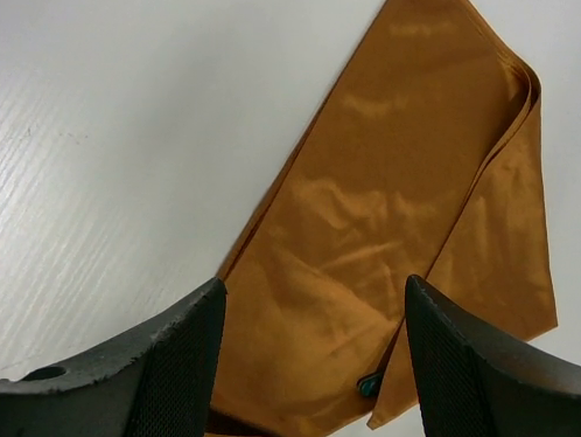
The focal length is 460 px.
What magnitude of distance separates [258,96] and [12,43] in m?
0.132

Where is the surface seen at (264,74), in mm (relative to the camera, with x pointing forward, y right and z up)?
(291, -16, 91)

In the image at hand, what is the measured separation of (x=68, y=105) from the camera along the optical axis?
0.247m

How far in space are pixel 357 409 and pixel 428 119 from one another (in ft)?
0.757

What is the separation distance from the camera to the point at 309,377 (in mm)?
332

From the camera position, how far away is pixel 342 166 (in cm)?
32.1

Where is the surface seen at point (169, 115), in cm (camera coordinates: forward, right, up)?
(27.0, -7.0, 6.0)

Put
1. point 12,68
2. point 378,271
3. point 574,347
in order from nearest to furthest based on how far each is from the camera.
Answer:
point 12,68
point 378,271
point 574,347

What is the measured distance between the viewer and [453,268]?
0.378 metres

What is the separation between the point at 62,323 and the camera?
25.9 centimetres

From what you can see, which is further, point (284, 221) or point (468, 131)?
point (468, 131)

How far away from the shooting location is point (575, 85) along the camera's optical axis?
1.391 ft

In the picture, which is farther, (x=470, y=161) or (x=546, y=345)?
(x=546, y=345)

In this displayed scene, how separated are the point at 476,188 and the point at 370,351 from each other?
0.162m

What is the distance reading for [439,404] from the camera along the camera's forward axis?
4.01 inches

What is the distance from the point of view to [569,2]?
1.331ft

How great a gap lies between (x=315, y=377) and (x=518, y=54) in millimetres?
320

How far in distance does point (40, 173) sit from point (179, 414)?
19.3 centimetres

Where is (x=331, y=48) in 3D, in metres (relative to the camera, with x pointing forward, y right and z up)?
(0.308, 0.028, 0.115)

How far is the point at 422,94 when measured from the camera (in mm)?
343

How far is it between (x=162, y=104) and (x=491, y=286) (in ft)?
1.023

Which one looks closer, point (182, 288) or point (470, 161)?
point (182, 288)

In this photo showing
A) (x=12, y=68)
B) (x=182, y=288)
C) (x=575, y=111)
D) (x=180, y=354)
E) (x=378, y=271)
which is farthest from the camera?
(x=575, y=111)
